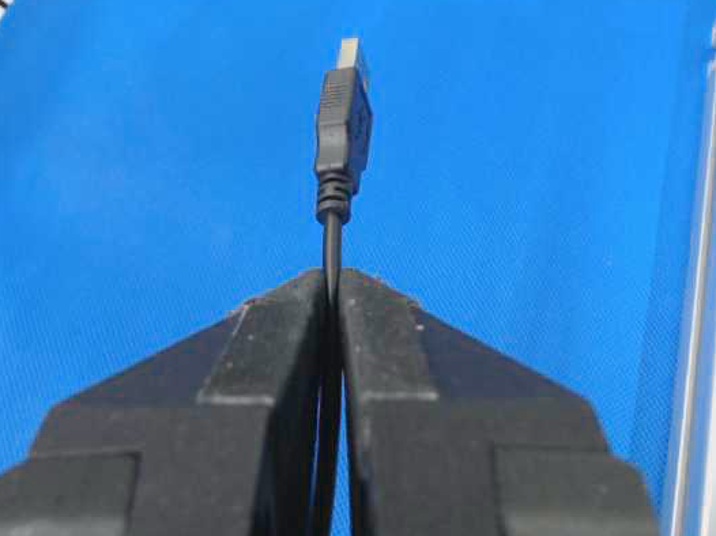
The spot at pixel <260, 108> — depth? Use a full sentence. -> The spot at pixel <260, 108> lies at roughly 11.7 in from the camera.
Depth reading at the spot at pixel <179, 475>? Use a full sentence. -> The camera sees the spot at pixel <179, 475> at a depth of 2.8 in.
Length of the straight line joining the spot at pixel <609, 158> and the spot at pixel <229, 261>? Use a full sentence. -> Taking depth into account, the spot at pixel <609, 158> and the spot at pixel <229, 261> are 5.0 in apart.
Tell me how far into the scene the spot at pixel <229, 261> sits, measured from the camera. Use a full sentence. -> From where the picture was taken, the spot at pixel <229, 261> is about 10.5 in away.
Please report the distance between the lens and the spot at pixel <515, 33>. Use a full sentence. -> The depth at the spot at pixel <515, 33> is 12.5 in.
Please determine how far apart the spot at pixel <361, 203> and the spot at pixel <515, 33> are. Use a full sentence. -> The actual distance between the spot at pixel <361, 203> and the spot at pixel <515, 33> is close to 3.7 in.
